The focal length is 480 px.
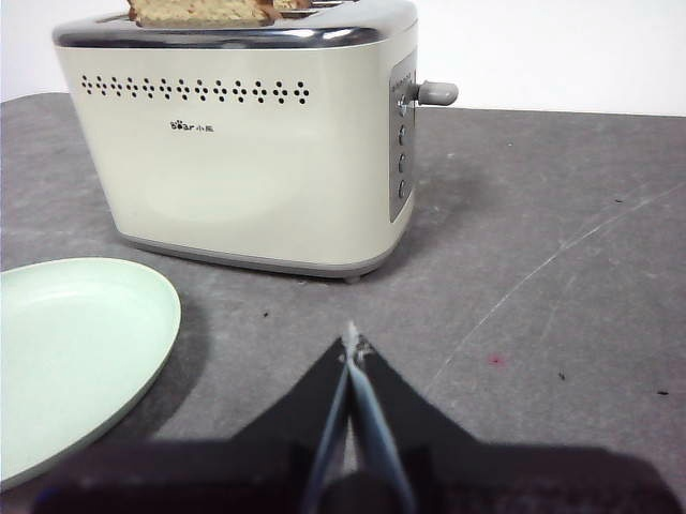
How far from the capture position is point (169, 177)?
0.350 metres

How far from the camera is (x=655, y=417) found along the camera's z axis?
0.257m

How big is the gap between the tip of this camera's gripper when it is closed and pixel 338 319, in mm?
203

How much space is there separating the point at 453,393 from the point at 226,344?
0.488 feet

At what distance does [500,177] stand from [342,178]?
0.269 metres

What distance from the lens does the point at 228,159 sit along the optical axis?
1.063 feet

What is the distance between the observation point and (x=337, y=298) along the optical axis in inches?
14.01

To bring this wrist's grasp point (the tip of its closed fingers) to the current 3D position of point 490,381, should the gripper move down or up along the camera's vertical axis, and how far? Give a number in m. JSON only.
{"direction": "down", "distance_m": 0.048}

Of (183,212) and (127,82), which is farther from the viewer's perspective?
(183,212)

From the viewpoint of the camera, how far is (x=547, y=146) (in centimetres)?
59.3

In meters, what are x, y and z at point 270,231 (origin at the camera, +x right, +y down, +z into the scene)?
(-0.059, -0.017, 0.350)

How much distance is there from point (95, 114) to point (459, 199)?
0.323m

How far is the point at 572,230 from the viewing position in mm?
422

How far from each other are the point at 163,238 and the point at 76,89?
122 millimetres

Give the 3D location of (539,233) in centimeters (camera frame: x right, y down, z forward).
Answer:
(16.3, -1.9, 42.1)

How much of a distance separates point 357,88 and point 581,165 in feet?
1.161

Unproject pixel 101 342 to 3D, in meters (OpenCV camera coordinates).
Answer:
(-0.164, 0.057, 0.318)

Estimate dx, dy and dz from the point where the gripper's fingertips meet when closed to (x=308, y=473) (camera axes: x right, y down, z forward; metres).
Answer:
(-0.006, 0.006, -0.063)

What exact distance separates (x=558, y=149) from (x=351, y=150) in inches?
14.76

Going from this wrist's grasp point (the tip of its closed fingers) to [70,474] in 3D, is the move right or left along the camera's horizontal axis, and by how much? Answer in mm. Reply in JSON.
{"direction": "left", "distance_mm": 31}

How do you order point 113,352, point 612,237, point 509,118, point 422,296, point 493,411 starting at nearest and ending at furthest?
point 493,411 < point 113,352 < point 422,296 < point 612,237 < point 509,118

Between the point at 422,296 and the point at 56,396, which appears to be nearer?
the point at 56,396

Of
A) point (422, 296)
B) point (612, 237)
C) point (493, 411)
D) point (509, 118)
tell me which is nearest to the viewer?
point (493, 411)

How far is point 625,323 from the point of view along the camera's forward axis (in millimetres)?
319

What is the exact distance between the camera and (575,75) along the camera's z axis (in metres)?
0.675

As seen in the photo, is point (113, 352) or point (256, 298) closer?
point (113, 352)

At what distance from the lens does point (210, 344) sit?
32.0 cm
